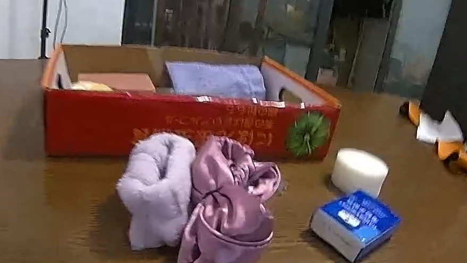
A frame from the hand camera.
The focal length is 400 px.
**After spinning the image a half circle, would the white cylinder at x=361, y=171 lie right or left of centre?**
Left.

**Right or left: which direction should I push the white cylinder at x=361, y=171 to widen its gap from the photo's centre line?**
Right.

